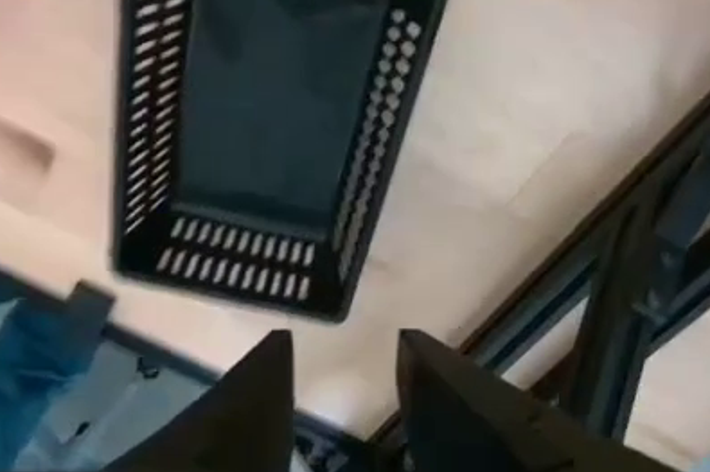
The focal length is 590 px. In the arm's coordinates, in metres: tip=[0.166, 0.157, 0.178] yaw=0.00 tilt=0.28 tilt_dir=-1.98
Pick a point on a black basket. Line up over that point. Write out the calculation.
Black basket: pixel (279, 26)
Going straight down, the gripper lands at: (359, 60)
Gap right in the picture ≈ -0.034 m
Gap up in the picture ≈ 0.014 m
Picture right, in the arm's axes = (cos(yaw), sin(yaw)) = (cos(0.00), sin(0.00)) = (1.000, 0.000)
Picture up, in the arm's axes = (-sin(yaw), cos(yaw)) = (0.000, 1.000)
Move = gap right * picture right + gap up * picture up = -0.034 * (1.000, 0.000) + 0.014 * (0.000, 1.000) = (-0.034, 0.014) m
Target = tip + move = (0.166, 0.157) + (-0.034, 0.014) = (0.132, 0.171) m
Length of the move = sqrt((-0.034)^2 + 0.014^2) = 0.037 m
Already lined up (within 0.02 m)? 0.037 >= 0.02, so no
